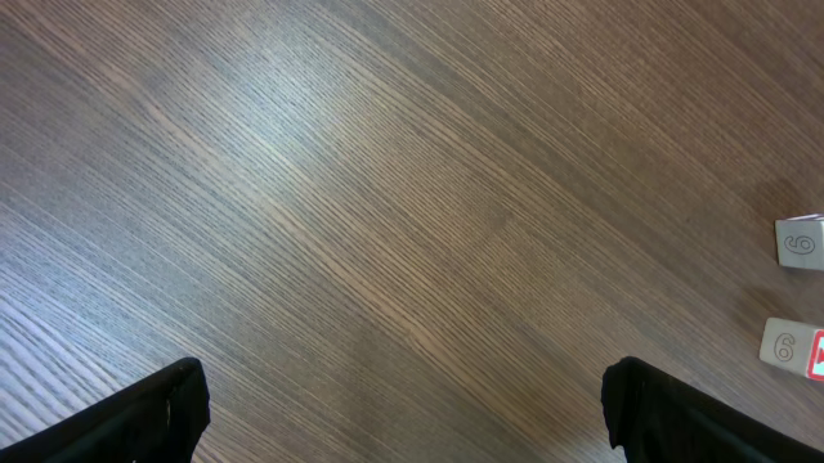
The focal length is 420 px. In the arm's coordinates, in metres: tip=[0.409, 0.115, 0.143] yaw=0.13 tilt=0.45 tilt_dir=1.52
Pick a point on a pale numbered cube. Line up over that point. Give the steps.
Pale numbered cube: at (800, 230)
Where the gripper would land: (389, 285)
Gap right in the image ≈ 0.251 m
Gap up in the image ≈ 0.036 m
Image right, in the arm's axes = (cos(yaw), sin(yaw)) = (cos(0.13), sin(0.13)) = (0.992, 0.130)
Image up, in the arm's axes = (-sin(yaw), cos(yaw)) = (-0.130, 0.992)
Move = gap right * image right + gap up * image up = 0.251 * (0.992, 0.130) + 0.036 * (-0.130, 0.992) = (0.244, 0.068) m
Target = tip + move = (0.409, 0.115) + (0.244, 0.068) = (0.653, 0.183) m
Distance to move = sqrt(0.244^2 + 0.068^2) = 0.253 m
Lined up already (within 0.02 m)? 0.253 >= 0.02, so no
